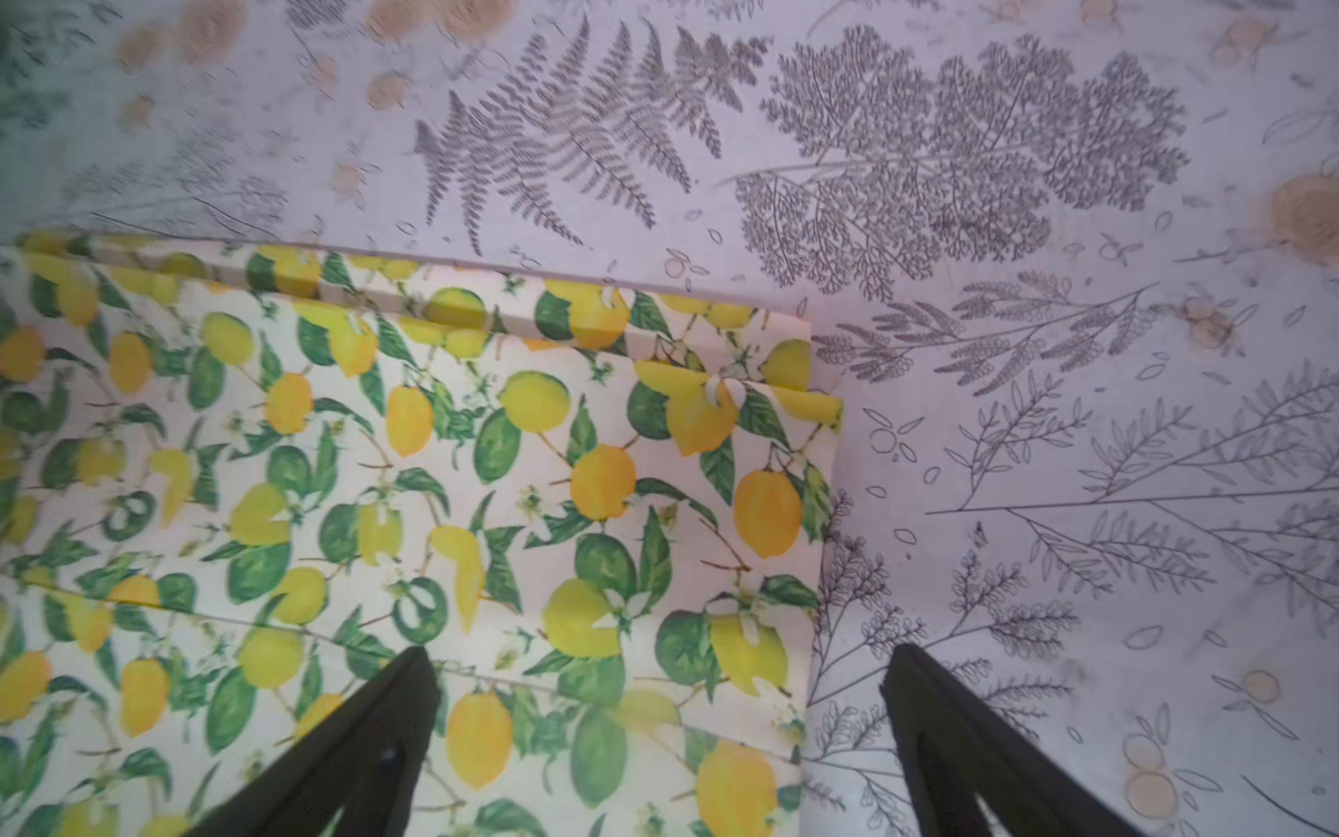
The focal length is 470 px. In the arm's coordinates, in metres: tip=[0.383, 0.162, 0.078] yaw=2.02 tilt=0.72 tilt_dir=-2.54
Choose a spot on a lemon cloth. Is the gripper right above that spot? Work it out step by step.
Lemon cloth: pixel (332, 460)
Where the gripper would land: (685, 630)
Gap right in the image ≈ -0.136 m
Gap up in the image ≈ 0.051 m
Image right, in the arm's axes = (cos(yaw), sin(yaw)) = (cos(2.02), sin(2.02)) = (-0.434, 0.901)
Image up, in the arm's axes = (-sin(yaw), cos(yaw)) = (-0.901, -0.434)
Move = gap right · image right + gap up · image up = -0.136 · (-0.434, 0.901) + 0.051 · (-0.901, -0.434) = (0.013, -0.145) m
Goal = tip + move = (0.383, 0.162) + (0.013, -0.145) = (0.396, 0.017) m
Distance to move = √(0.013² + (-0.145)²) = 0.146 m
Lined up (within 0.02 m)? 0.146 ≥ 0.02, so no
